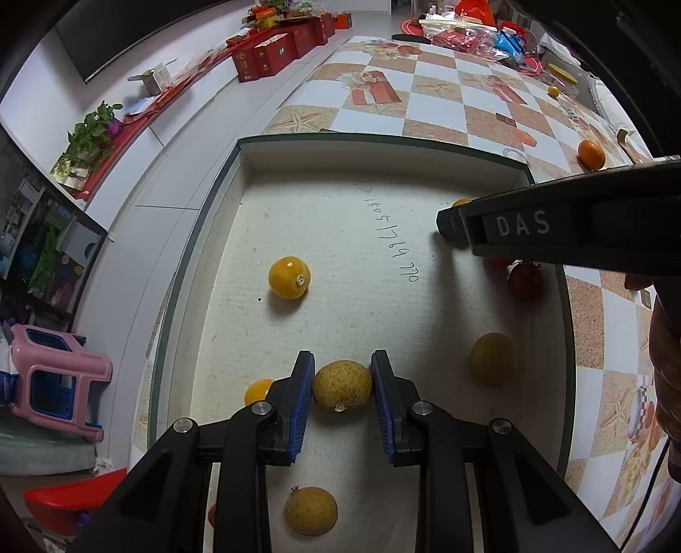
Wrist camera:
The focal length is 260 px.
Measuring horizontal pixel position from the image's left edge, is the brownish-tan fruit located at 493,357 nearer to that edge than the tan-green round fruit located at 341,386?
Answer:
no
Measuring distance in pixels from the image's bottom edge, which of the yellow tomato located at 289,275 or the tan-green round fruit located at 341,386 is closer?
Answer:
the tan-green round fruit
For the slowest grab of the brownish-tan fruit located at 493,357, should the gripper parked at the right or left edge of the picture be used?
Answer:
left
